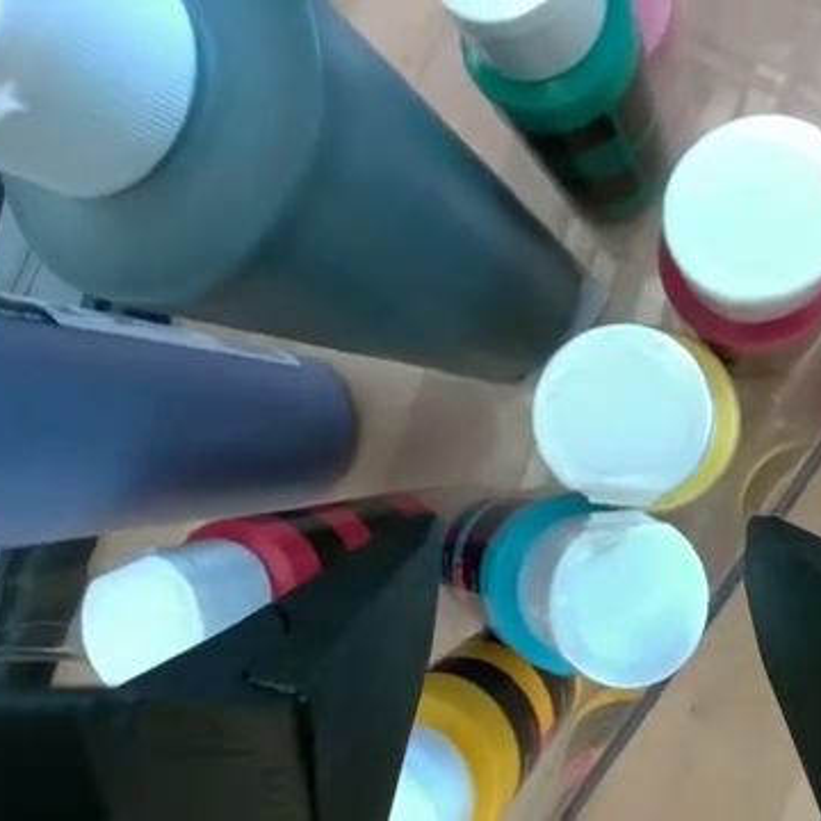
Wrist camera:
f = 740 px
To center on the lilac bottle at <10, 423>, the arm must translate left.
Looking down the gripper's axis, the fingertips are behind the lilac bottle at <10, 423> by 1.6 cm.
